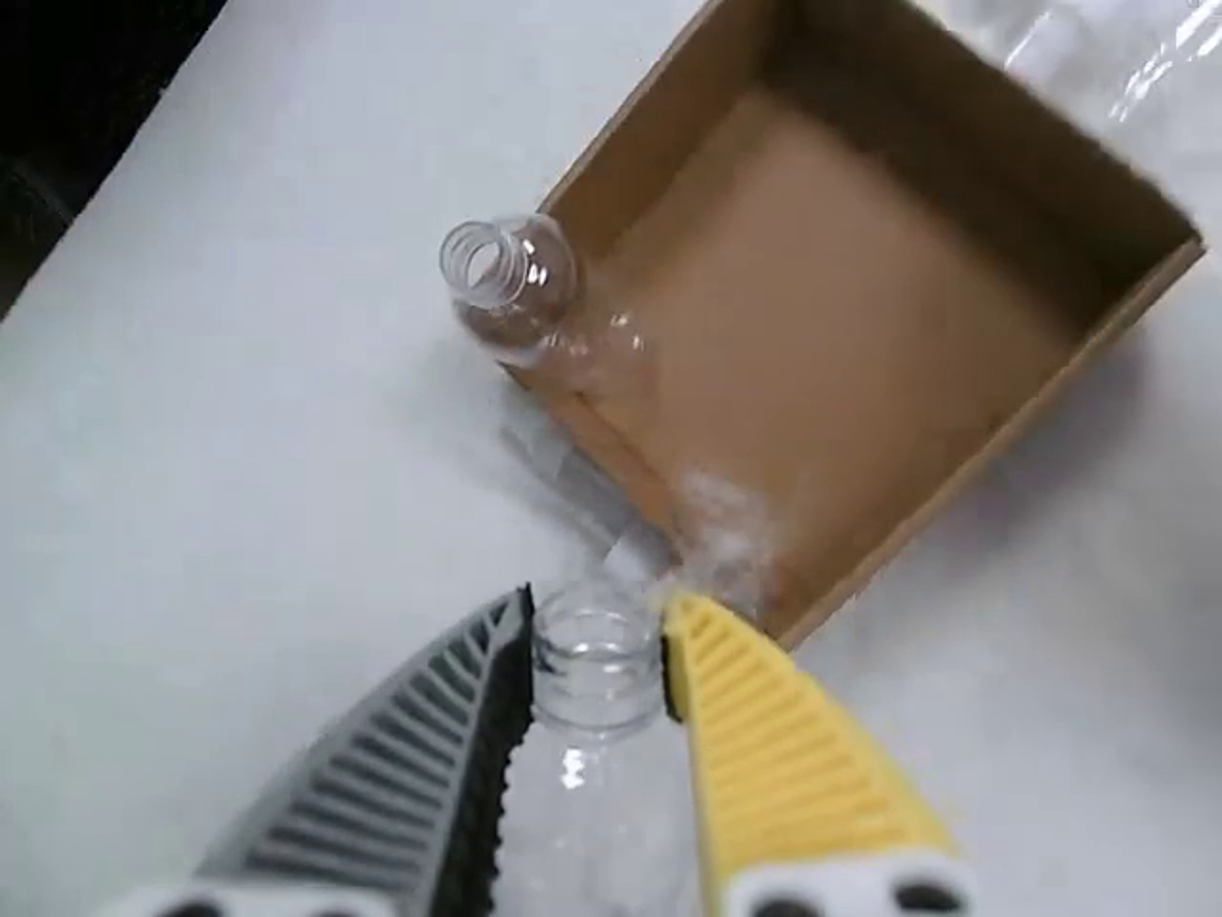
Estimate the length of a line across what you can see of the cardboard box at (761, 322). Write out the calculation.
Real span ≈ 16.6 cm
Edge pixels: (612, 472), (1005, 79)
Span in pixels = √((1005 - 612)² + (472 - 79)²) = 556 px
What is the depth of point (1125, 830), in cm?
26.5
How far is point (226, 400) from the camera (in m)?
0.36
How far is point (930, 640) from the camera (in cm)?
28.4
